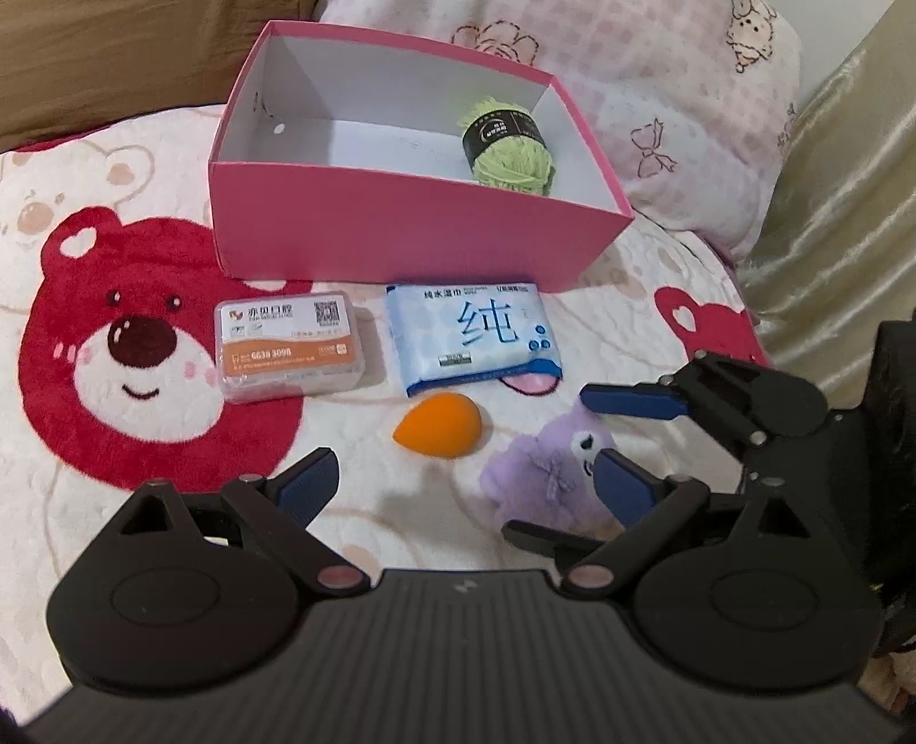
the blue wet-wipe pack at 456,334 span ... 4.4 inches
the bed cover at 405,510 depth estimate ... 9.3 inches
camera depth of the green yarn ball at 516,163 ... 13.3 inches
